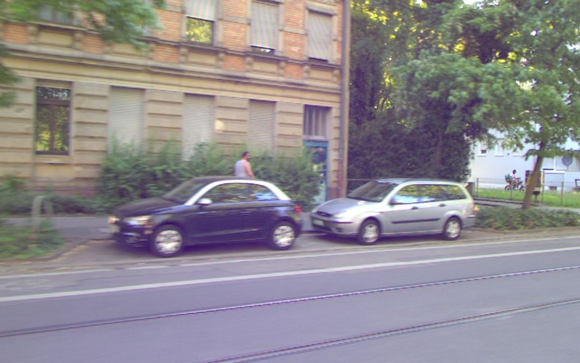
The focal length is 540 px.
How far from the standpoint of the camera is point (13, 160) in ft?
47.3

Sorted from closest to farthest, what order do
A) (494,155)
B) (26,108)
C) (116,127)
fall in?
1. (26,108)
2. (116,127)
3. (494,155)

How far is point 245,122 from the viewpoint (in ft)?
60.3

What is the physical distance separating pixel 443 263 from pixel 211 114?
1062 cm

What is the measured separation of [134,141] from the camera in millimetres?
16375

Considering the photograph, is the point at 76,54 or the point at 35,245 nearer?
the point at 35,245

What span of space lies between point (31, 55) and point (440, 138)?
15352mm

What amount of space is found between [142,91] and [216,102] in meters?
2.41

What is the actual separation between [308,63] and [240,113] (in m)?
3.31

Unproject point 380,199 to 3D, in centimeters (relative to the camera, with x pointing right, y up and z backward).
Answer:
(210, -39, -1267)

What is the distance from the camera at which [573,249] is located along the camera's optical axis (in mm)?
10992

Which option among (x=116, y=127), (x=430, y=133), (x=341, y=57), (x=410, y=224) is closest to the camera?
(x=410, y=224)

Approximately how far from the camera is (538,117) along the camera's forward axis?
15453 mm

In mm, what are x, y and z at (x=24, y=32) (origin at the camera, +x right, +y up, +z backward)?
(-7214, 3896, -14437)

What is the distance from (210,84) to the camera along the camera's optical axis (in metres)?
17.3

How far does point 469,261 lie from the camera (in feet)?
29.7

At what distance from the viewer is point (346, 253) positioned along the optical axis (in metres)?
10.3

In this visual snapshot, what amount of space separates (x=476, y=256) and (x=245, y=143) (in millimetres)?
8923

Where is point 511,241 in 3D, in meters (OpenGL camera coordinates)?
(5.09, -1.33, -12.49)

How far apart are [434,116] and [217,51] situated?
31.4ft

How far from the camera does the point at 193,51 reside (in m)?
17.0

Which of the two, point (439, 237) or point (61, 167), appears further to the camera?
point (61, 167)
